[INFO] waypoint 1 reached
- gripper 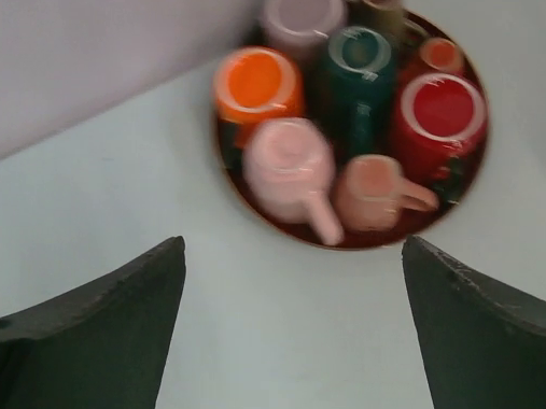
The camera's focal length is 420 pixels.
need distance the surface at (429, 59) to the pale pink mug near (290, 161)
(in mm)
187 mm
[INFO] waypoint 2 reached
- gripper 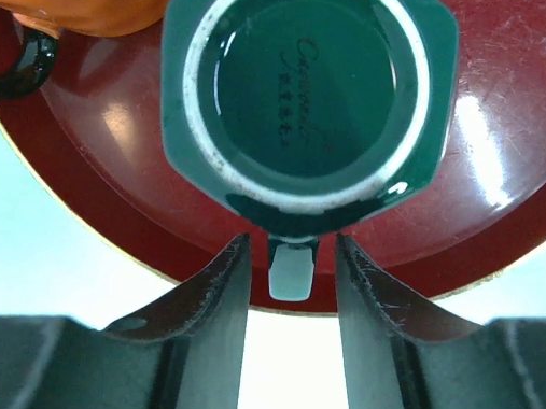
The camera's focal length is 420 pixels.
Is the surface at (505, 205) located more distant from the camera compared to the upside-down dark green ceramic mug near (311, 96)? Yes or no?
Yes
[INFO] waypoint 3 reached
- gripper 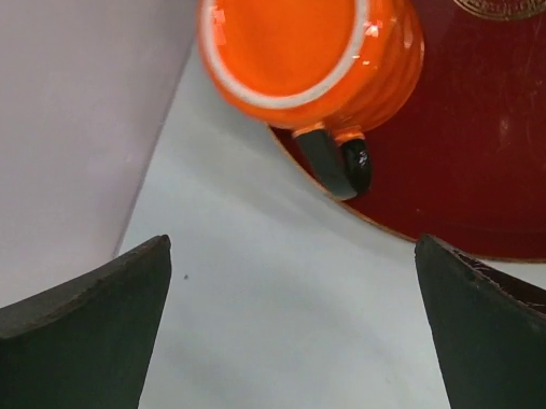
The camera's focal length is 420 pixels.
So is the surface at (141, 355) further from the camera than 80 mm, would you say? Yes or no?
Yes
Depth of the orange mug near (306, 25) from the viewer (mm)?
152 mm
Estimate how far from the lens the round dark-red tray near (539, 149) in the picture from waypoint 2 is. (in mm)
178 mm
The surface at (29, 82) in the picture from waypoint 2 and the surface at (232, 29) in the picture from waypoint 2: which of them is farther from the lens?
The surface at (29, 82) in the picture from waypoint 2
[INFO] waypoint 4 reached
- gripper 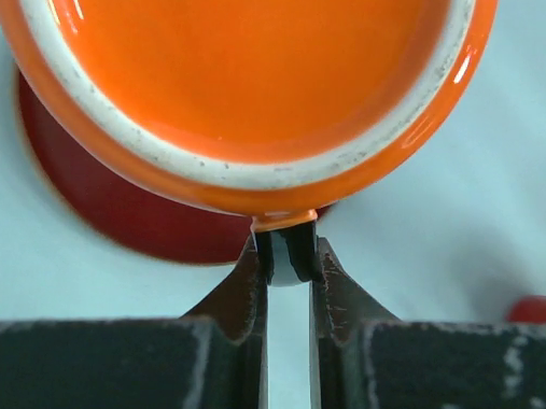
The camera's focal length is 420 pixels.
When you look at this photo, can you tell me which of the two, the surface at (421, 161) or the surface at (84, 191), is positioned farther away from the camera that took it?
The surface at (421, 161)
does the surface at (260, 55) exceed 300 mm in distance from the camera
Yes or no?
No
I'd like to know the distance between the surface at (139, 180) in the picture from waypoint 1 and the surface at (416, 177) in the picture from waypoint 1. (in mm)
305 mm
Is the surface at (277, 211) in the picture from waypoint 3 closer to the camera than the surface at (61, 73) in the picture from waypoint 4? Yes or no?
No
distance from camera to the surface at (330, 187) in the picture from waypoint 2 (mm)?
105 mm
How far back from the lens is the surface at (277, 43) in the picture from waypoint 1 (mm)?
424 mm
